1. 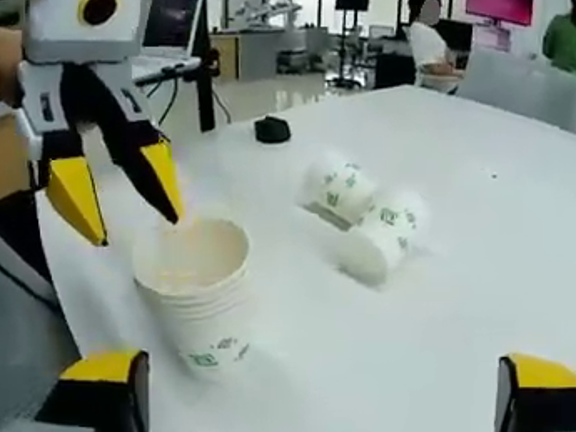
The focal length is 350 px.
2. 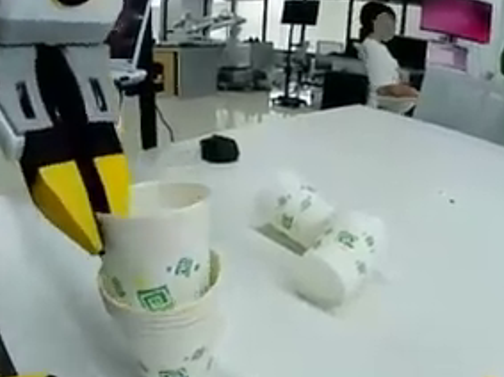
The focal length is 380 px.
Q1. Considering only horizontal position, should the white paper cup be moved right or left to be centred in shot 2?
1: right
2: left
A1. 1

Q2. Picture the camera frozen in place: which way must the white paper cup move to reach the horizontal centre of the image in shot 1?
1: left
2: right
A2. 1

